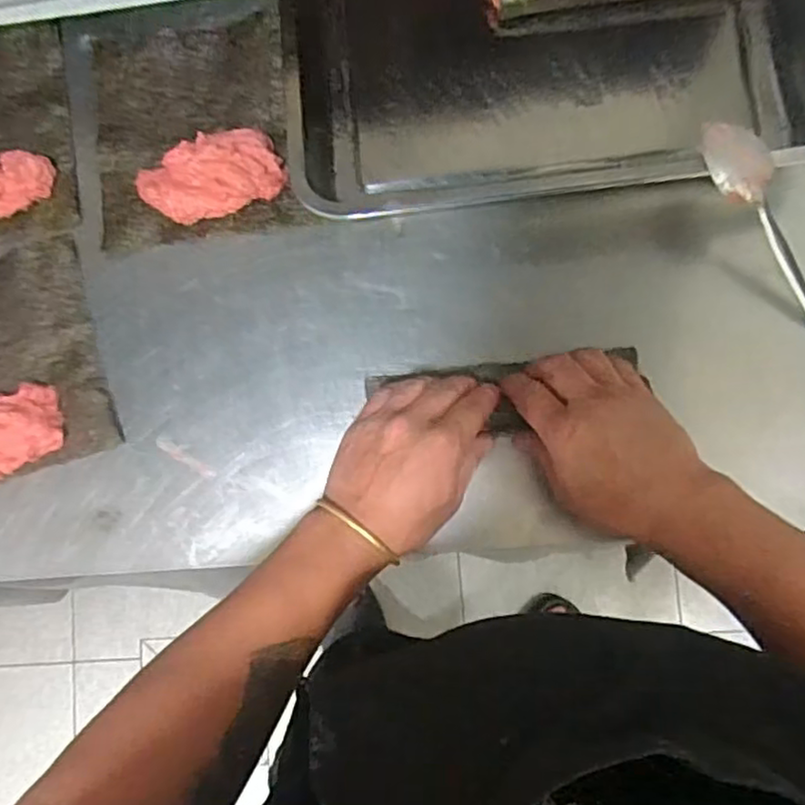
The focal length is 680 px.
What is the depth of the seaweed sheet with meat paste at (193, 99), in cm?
55.0
